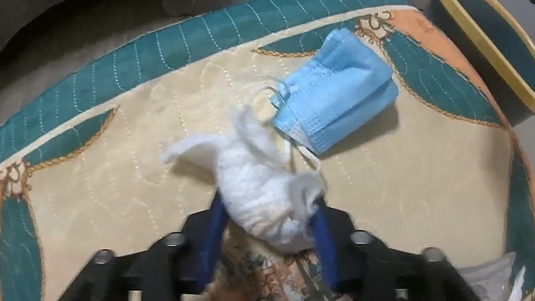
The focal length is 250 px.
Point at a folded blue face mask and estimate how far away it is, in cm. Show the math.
Pixel: (337, 94)
Opposite edges: (301, 66), (361, 126)
Span in the image = sqrt((361 - 301)^2 + (126 - 66)^2) = 85 px
Actual span: about 5.0 cm
Distance = focal length * actual span / span in the image = 250 * 5.0 / 85 = 14.7 cm
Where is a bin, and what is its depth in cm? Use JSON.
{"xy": [470, 34], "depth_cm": 16.7}
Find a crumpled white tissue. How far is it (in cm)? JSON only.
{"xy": [257, 187], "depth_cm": 10.5}
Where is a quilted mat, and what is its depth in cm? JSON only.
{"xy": [107, 170], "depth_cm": 12.8}
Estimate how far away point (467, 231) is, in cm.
11.8
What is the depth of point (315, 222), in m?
0.100
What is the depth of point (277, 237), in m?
0.105
